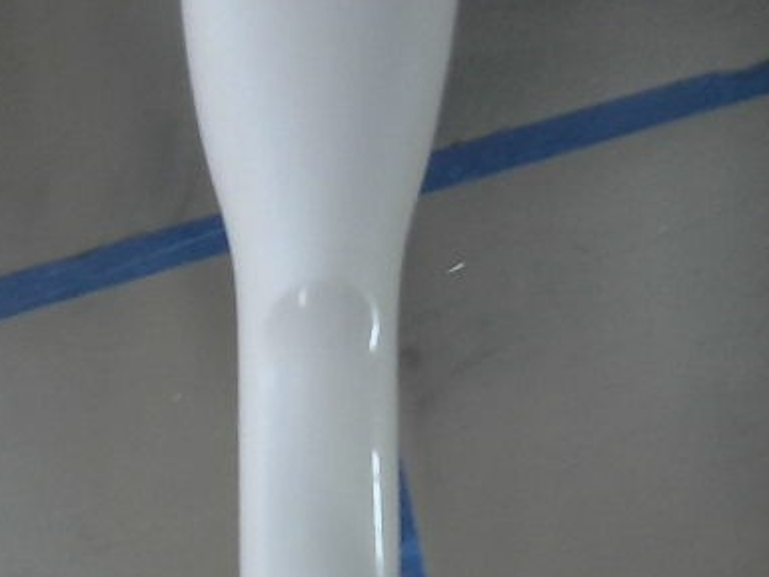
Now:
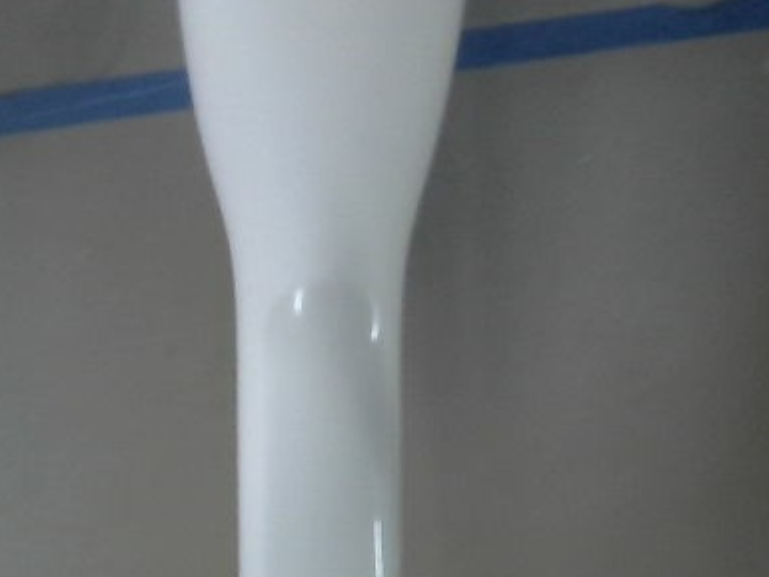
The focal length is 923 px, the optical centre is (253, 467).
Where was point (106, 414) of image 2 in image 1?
[213, 553]
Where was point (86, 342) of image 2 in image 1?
[186, 485]
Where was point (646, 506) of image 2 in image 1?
[764, 561]
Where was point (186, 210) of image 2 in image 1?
hidden
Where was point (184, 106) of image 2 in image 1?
hidden
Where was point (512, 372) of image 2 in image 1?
[613, 448]
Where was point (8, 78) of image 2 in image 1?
[86, 240]
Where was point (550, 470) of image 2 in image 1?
[663, 540]
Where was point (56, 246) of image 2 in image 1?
[148, 395]
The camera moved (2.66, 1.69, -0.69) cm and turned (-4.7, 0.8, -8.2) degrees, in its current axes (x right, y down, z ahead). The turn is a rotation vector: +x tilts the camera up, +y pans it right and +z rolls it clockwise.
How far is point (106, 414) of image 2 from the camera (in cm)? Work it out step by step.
Same point in image 1: (213, 553)
Lens distortion: small
With the camera's turn undone = (213, 553) rotated by (4.7, -0.8, 8.2) degrees = (194, 470)
Parallax in x = 194 - 106 = 88 px
Pixels from centre = 194 - 253 = -59 px
Depth = (focal length * move right - pixels from centre * move ahead) / parallax = (923 * 2.66 - (-59) * (-0.69)) / 88 = (2455.18 - 40.71) / 88 = 2414.47 / 88 = 27.4 cm
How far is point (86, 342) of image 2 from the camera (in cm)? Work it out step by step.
Same point in image 1: (186, 485)
Lens distortion: small
With the camera's turn undone = (186, 485) rotated by (4.7, -0.8, 8.2) degrees = (176, 399)
Parallax in x = 176 - 86 = 90 px
Pixels from centre = 176 - 253 = -77 px
Depth = (focal length * move right - pixels from centre * move ahead) / parallax = (923 * 2.66 - (-77) * (-0.69)) / 90 = (2455.18 - 53.13) / 90 = 2402.05 / 90 = 26.7 cm
